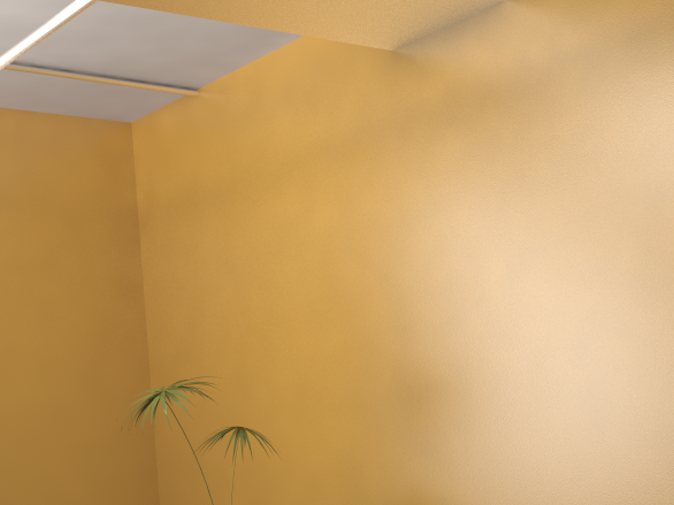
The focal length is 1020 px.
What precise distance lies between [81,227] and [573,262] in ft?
15.6

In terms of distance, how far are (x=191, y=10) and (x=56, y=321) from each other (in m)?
3.84

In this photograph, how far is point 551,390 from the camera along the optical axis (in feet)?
20.2

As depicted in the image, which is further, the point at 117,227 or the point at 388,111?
the point at 117,227

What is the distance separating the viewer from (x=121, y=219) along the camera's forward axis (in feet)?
30.8

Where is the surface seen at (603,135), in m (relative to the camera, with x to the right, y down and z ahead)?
(1.50, -0.66, 5.96)

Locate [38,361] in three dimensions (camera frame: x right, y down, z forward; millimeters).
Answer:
(-2565, 940, 8575)

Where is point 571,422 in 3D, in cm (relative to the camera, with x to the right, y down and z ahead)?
(135, 99, 606)

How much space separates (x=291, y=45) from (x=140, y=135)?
2223 mm

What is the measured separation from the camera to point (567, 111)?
613 cm

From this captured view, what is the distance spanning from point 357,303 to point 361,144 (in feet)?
3.73

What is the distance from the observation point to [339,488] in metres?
7.45

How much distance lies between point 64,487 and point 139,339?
1.51 meters

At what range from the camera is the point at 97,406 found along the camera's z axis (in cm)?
889

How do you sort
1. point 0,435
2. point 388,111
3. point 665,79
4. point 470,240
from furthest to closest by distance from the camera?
point 0,435 > point 388,111 > point 470,240 > point 665,79

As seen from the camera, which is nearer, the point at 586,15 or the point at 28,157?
the point at 586,15

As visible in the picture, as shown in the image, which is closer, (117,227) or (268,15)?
(268,15)

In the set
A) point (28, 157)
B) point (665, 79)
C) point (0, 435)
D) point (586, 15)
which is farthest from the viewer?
point (28, 157)

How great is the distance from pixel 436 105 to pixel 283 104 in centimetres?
158

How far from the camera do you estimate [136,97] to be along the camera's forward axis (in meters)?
8.88

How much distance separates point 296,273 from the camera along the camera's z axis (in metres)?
7.86

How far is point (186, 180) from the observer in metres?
8.96

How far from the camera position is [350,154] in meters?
7.45
